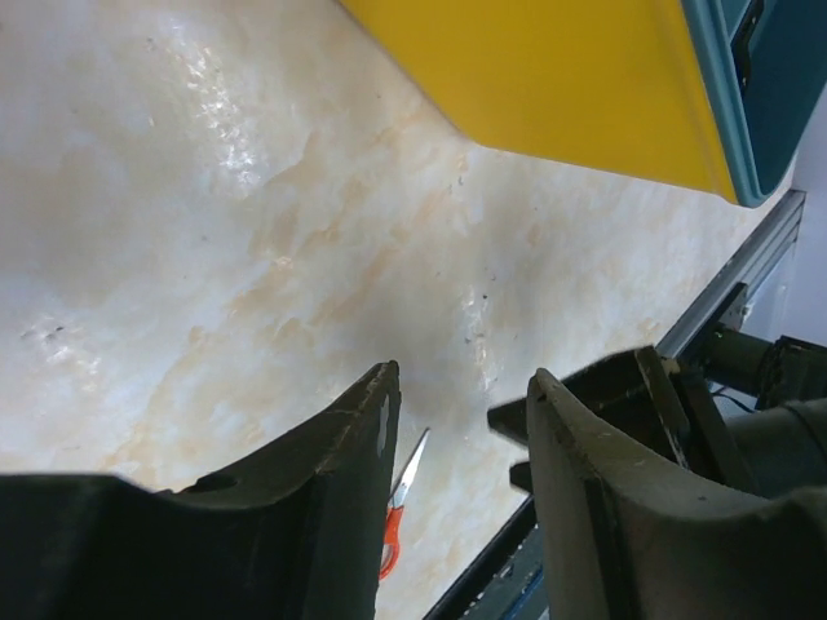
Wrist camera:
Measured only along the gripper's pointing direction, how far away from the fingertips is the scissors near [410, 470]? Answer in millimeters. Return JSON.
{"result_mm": 49}
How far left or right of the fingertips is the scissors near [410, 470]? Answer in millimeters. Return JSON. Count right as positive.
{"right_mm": -27}
